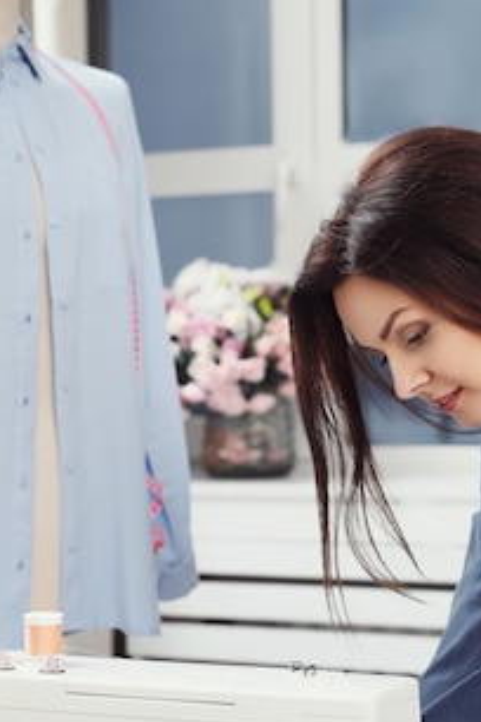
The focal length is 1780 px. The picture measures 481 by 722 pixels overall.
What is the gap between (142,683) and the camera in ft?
4.76

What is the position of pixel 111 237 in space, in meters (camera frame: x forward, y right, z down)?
(2.60, -0.19, -0.18)

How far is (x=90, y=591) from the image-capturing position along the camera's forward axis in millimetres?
2550

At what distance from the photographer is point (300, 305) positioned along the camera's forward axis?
5.42 ft

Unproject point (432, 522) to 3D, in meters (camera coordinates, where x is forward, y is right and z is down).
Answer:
(3.08, 0.34, 0.28)

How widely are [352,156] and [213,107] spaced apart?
1.09 feet

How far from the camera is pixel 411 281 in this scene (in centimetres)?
150

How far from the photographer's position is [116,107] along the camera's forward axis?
8.86 feet

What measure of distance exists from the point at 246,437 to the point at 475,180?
1.88m

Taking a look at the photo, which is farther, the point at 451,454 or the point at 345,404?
the point at 451,454

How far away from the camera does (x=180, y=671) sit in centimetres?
149

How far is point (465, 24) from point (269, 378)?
844 millimetres

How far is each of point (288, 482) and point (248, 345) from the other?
0.27 meters

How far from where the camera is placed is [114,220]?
8.54ft

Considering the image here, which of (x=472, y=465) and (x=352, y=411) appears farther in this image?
(x=472, y=465)

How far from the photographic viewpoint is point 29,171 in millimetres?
2499

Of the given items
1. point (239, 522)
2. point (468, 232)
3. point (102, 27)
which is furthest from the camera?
point (102, 27)

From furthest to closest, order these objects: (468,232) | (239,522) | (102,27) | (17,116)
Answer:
(102,27) > (239,522) > (17,116) > (468,232)

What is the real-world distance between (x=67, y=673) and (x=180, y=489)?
1.24 m

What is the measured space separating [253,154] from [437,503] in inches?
38.4

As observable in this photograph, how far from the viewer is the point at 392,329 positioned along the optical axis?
5.08 feet

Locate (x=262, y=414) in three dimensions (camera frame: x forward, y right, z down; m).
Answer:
(3.33, 0.04, 0.10)
